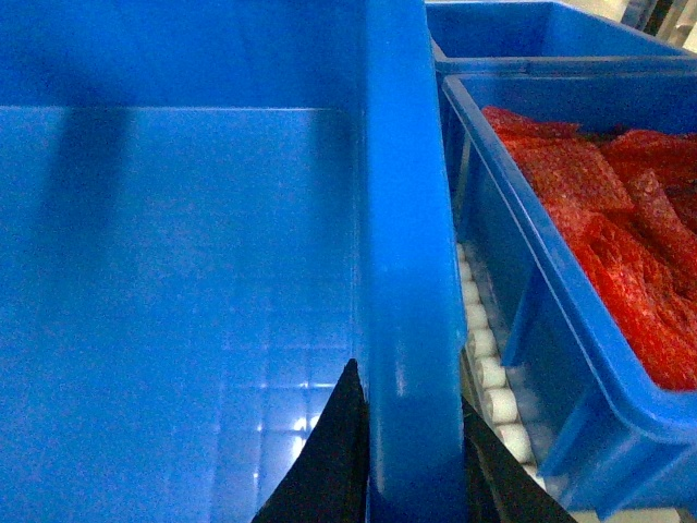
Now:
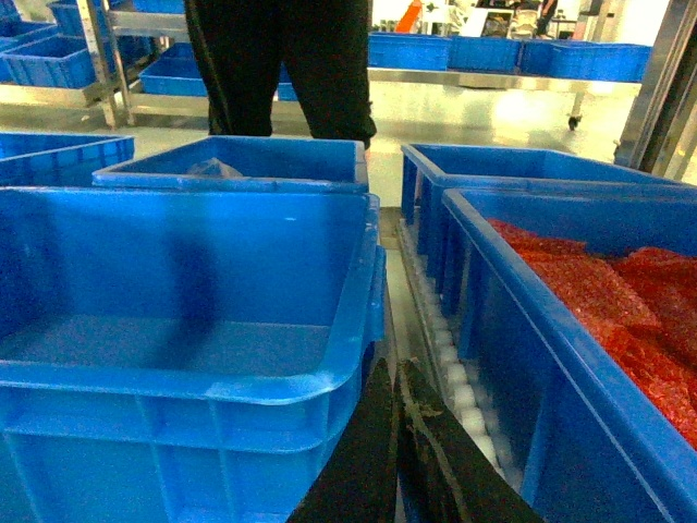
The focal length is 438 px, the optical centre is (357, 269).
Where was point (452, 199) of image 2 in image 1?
[451, 89]
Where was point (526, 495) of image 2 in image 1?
[509, 351]
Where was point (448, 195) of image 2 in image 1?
[447, 83]
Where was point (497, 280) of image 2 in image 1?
[493, 180]
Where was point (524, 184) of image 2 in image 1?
[524, 65]
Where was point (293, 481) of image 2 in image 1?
hidden
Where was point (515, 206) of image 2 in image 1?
[514, 88]
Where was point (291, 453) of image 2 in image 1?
hidden
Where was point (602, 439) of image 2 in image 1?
[566, 322]
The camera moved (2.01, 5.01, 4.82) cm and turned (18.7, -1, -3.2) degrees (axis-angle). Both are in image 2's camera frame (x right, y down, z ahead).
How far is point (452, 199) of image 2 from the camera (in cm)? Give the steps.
Match in image 1: (451, 89)
Lens distortion: small
Corrected for the turn = (451, 89) rotated by (-18.7, 1, 3.2) degrees = (457, 246)
Disparity in y = 246 - 199 = 47 px
Pixels from centre = 246 - 269 = -23 px
Depth = (focal length × move down - pixels from centre × move ahead) / disparity = (438 × 5.01 - (-23) × 4.82) / 47 = (2194.38 - (-110.86)) / 47 = 2305.24 / 47 = 49.0 cm
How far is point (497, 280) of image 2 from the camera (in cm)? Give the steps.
Match in image 1: (493, 180)
Lens distortion: small
Corrected for the turn = (493, 180) rotated by (-18.7, 1, 3.2) degrees = (501, 332)
Disparity in y = 332 - 280 = 52 px
Pixels from centre = 332 - 269 = 63 px
Depth = (focal length × move down - pixels from centre × move ahead) / disparity = (438 × 5.01 - 63 × 4.82) / 52 = (2194.38 - 303.66) / 52 = 1890.72 / 52 = 36.4 cm
